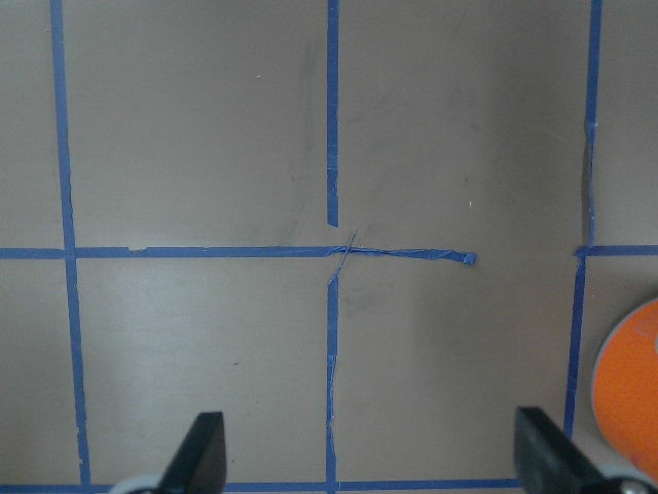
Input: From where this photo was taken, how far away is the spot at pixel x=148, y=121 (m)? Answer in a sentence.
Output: The spot at pixel x=148, y=121 lies at roughly 0.428 m from the camera.
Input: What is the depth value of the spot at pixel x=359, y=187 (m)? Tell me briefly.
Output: The depth of the spot at pixel x=359, y=187 is 0.438 m.
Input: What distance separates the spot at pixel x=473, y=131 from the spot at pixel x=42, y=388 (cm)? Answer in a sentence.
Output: The actual distance between the spot at pixel x=473, y=131 and the spot at pixel x=42, y=388 is close to 47.1 cm.
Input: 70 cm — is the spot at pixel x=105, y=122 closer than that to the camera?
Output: Yes.
